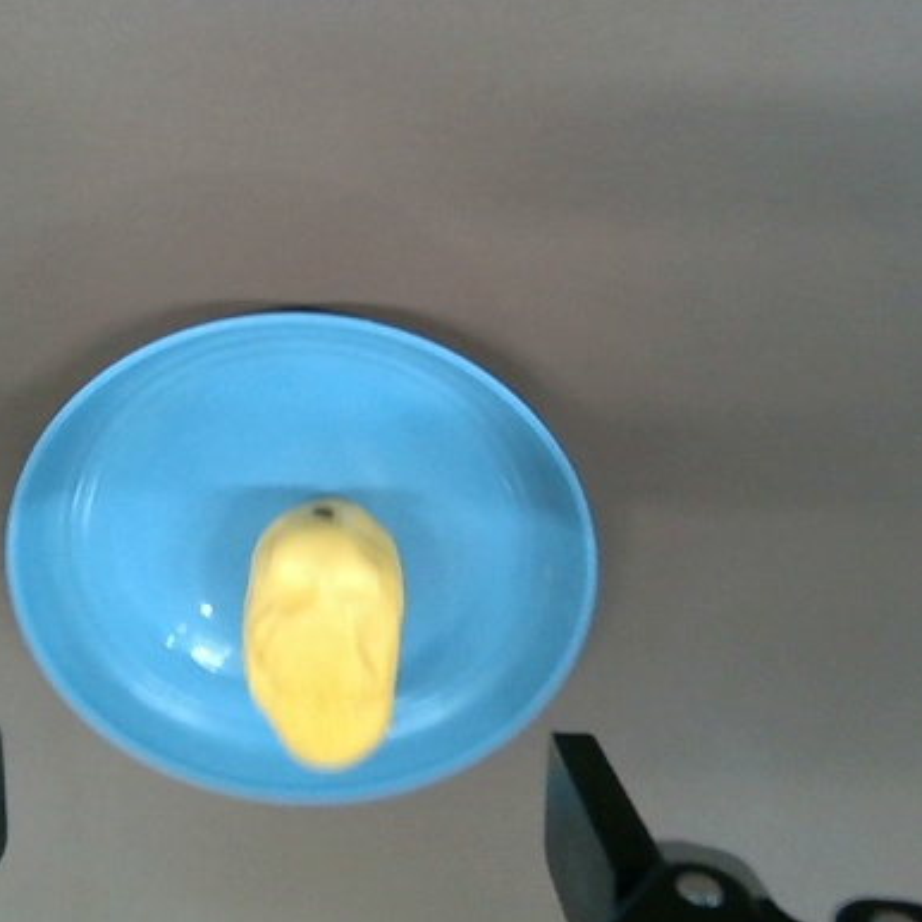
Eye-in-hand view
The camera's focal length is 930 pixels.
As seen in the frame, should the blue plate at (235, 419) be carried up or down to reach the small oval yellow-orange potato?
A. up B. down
B.
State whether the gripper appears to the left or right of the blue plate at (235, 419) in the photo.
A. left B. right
B.
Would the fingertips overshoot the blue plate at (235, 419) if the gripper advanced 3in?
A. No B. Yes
A.
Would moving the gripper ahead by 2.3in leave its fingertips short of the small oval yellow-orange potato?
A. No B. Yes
B.
